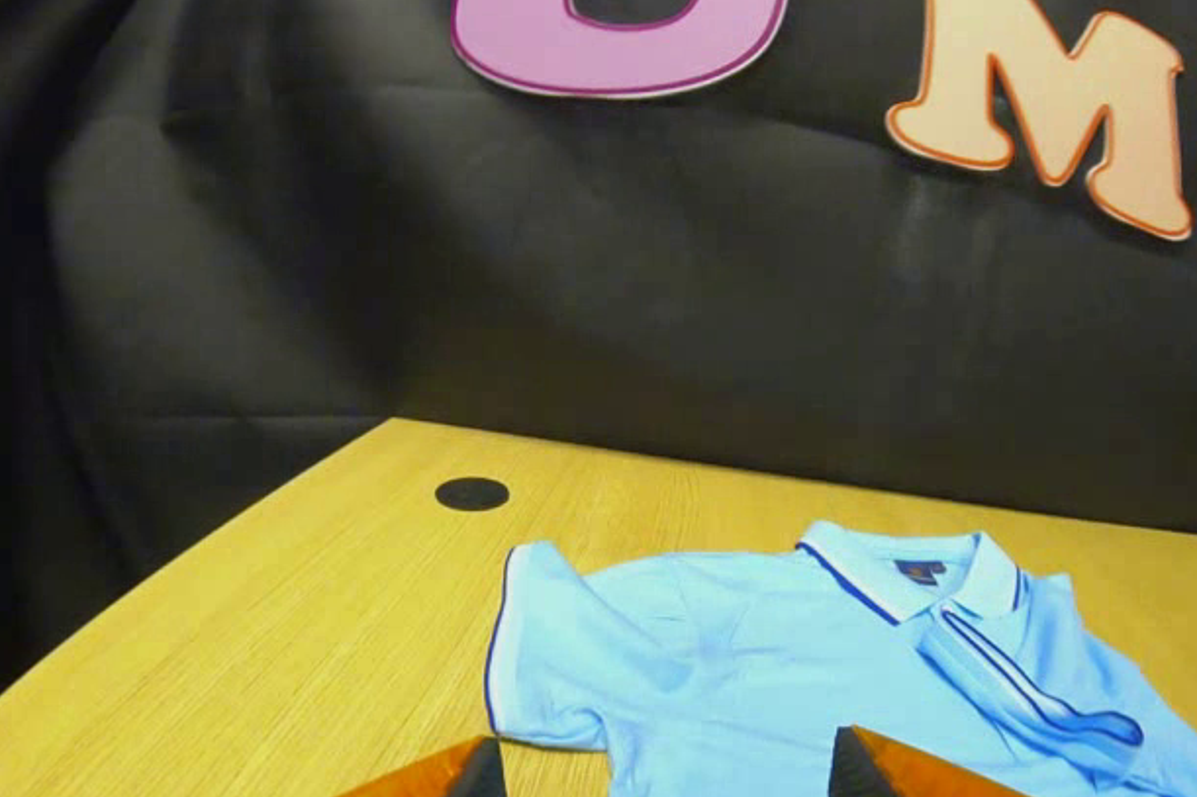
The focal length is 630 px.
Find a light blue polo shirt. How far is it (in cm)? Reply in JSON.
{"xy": [692, 662], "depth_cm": 28.4}
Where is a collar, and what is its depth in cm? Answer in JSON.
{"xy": [857, 555], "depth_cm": 39.0}
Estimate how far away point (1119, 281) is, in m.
0.422
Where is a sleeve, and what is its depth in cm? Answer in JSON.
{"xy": [586, 643], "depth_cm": 27.6}
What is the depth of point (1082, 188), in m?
0.392
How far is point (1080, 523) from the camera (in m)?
0.517
